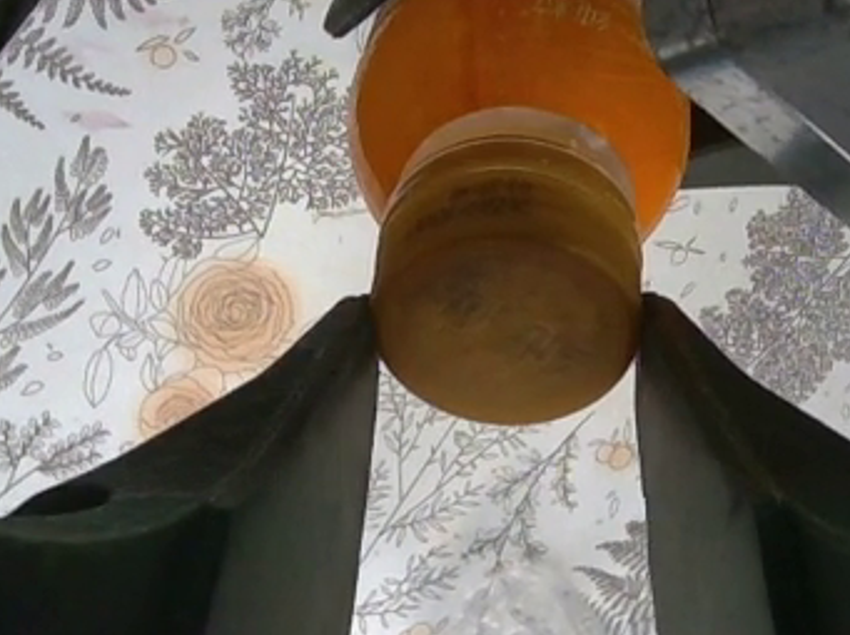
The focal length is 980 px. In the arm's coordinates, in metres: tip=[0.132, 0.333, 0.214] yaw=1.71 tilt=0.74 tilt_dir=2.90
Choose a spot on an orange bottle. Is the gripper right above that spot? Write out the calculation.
Orange bottle: at (519, 120)
Spot straight below the gripper: (507, 318)
Offset right in the image ≈ 0.004 m
Offset up in the image ≈ 0.029 m
Image right, in the arm's axes = (cos(yaw), sin(yaw)) = (cos(1.71), sin(1.71)) = (-0.139, 0.990)
Image up, in the arm's axes = (-sin(yaw), cos(yaw)) = (-0.990, -0.139)
Move = offset right × image right + offset up × image up = 0.004 × (-0.139, 0.990) + 0.029 × (-0.990, -0.139) = (-0.029, 0.000) m
New position = tip + move = (0.132, 0.333) + (-0.029, 0.000) = (0.103, 0.333) m
Distance to move = √((-0.029)² + 0.000²) = 0.029 m
Lined up (within 0.02 m)? 0.029 ≥ 0.02, so no
